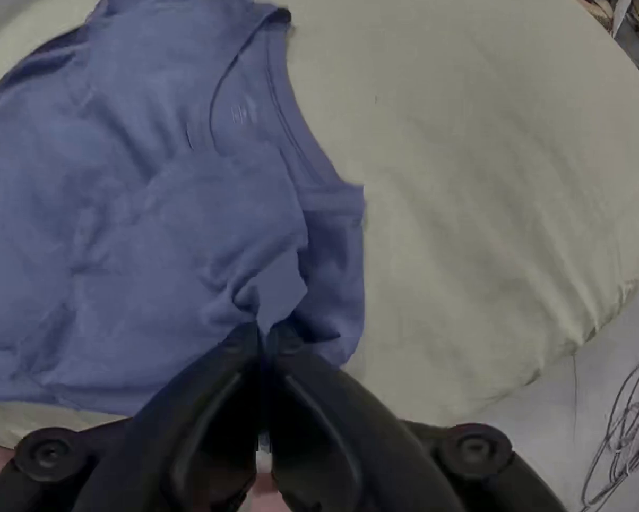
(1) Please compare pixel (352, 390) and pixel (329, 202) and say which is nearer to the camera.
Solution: pixel (352, 390)
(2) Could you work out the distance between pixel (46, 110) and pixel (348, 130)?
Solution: 0.329 m
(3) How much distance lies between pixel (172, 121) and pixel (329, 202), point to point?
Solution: 0.139 m
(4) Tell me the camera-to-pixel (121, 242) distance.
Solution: 0.181 m
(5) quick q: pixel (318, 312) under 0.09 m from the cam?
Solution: nope
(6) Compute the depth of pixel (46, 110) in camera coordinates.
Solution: 0.210 m
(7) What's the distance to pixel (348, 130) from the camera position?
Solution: 0.199 m
